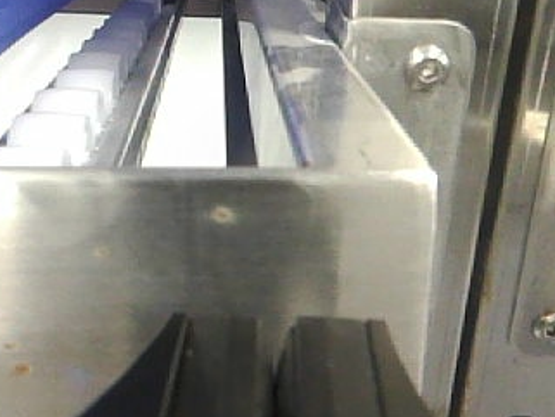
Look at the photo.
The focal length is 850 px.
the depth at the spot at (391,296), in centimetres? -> 14.8 cm.
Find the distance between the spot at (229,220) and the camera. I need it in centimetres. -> Estimated at 12.6 cm.
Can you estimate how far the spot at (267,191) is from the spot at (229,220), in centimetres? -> My estimate is 0.7 cm.
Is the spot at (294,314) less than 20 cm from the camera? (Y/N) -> Y
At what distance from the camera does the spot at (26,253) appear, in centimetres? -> Around 13.5 cm.
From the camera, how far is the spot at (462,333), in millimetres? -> It's roughly 334 mm from the lens.
